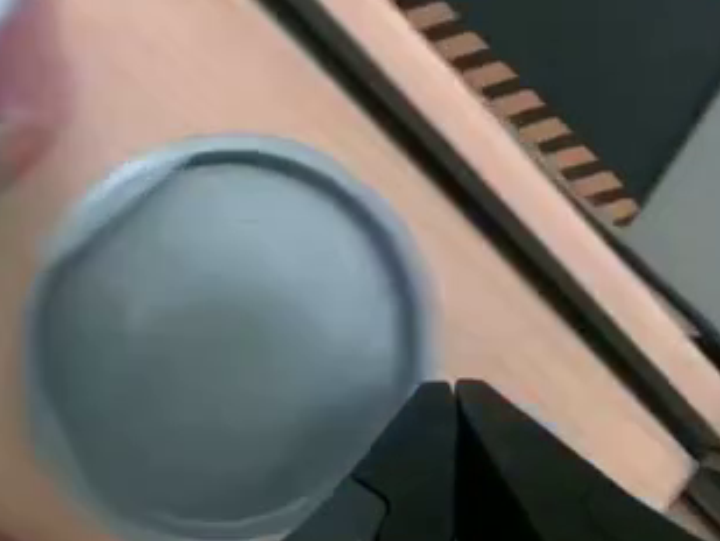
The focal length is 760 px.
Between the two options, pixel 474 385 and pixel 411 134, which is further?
pixel 411 134

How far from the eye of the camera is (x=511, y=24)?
116.2cm

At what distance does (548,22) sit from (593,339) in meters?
1.08

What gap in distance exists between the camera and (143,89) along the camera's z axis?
0.17 meters

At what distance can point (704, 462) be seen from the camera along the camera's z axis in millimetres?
209

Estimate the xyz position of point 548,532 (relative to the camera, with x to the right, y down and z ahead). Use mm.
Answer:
(16, 22, 62)

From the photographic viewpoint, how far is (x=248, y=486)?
0.379 ft

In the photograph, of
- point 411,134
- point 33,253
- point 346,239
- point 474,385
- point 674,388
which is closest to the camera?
point 474,385

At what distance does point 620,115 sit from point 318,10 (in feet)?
3.75

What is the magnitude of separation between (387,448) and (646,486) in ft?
0.49

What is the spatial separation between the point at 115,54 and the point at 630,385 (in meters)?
0.16

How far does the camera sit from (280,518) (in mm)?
116

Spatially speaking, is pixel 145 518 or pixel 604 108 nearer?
pixel 145 518

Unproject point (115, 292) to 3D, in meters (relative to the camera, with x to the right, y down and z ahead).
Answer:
(-0.036, 0.003, 0.112)

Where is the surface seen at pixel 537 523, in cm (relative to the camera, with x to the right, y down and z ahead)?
(1.5, 2.2, 6.4)

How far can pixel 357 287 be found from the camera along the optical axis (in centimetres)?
12.3

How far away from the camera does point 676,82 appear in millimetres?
1258

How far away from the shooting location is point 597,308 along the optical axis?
0.731ft

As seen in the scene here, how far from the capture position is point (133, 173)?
4.44 inches

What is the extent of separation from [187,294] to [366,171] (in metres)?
0.07

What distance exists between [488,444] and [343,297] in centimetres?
4.8

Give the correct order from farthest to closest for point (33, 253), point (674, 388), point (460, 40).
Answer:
point (460, 40) > point (674, 388) > point (33, 253)

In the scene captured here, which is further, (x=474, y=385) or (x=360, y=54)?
(x=360, y=54)
